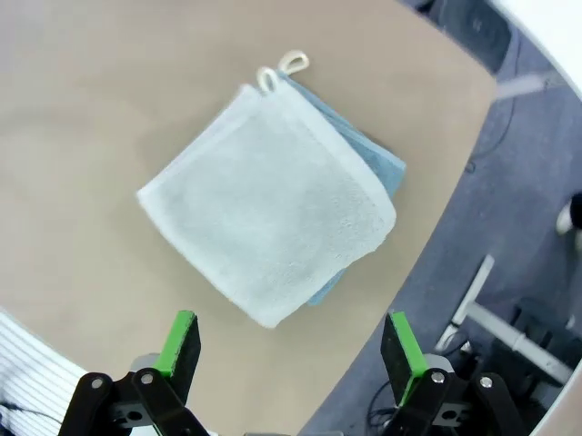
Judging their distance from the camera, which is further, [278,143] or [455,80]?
[455,80]

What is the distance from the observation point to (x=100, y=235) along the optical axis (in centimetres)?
32.6

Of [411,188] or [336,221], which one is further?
[411,188]

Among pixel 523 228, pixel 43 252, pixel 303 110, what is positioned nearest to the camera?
pixel 303 110

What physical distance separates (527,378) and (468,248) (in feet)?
3.67

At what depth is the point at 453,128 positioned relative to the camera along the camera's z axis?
35.0 cm

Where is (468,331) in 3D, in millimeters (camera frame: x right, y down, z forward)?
(892, 540, 1435)

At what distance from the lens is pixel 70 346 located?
0.34 metres

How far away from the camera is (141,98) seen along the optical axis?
12.14 inches

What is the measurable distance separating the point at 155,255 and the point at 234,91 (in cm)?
19.4

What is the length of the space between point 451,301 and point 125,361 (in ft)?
4.76

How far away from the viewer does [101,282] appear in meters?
0.33

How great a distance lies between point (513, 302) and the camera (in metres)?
1.46

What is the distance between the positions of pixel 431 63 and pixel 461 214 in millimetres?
1191

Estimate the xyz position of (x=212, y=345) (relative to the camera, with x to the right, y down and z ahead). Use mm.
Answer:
(-93, 142, 358)

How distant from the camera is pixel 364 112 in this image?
13.24 inches

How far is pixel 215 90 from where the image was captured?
31.6cm

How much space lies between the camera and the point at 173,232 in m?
0.28

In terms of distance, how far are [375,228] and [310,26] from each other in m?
0.23

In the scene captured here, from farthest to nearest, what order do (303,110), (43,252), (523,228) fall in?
(523,228), (43,252), (303,110)

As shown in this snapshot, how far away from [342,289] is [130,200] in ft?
0.83

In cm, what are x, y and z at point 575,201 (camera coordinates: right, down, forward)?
(157.6, -12.9, 133.6)
